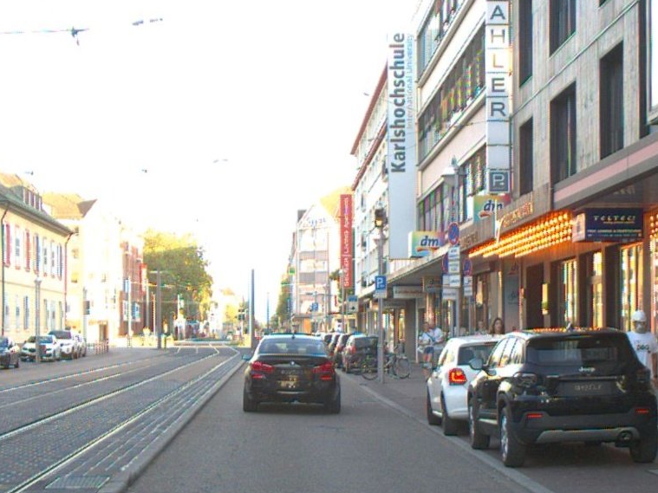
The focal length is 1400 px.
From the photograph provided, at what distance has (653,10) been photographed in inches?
872

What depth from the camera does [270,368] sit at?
26015 millimetres

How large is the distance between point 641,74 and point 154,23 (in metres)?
9.20

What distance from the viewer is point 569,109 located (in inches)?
1301

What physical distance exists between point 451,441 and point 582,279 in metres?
11.4

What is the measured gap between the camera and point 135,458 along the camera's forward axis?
52.0 ft

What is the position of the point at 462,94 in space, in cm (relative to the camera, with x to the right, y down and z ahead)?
(470, -509, 4960)

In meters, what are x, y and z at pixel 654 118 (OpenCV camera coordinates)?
(5.02, -1.88, 21.80)

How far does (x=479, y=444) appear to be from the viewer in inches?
737

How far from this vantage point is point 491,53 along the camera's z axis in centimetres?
3925

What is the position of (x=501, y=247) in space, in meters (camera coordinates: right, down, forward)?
(4.31, 0.03, 35.07)

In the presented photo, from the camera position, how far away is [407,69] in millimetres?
64547

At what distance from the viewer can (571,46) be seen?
31.0 m

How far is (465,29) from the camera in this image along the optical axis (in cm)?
5014
